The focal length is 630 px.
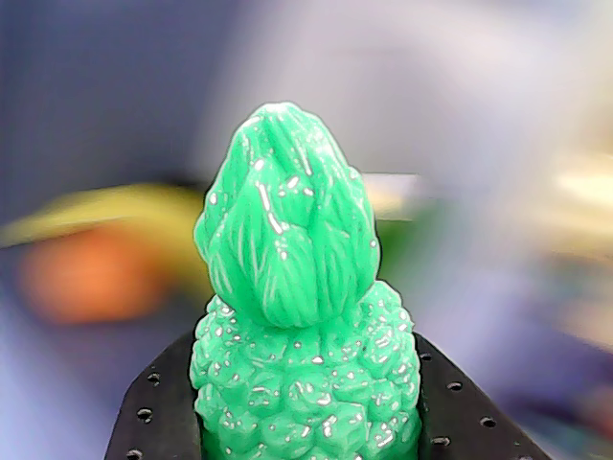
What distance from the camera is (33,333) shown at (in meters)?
0.307

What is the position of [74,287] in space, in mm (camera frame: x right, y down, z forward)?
(-140, 34, 340)

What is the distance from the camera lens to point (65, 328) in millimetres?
319

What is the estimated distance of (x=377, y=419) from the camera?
10.1 cm

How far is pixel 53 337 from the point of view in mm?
309

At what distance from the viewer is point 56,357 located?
11.62 inches

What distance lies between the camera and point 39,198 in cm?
35.2

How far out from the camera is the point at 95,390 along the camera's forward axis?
0.928 feet

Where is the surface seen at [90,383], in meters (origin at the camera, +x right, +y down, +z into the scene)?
(-0.111, 0.073, 0.286)

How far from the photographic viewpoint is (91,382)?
0.940 ft

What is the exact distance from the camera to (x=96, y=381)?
0.288 meters
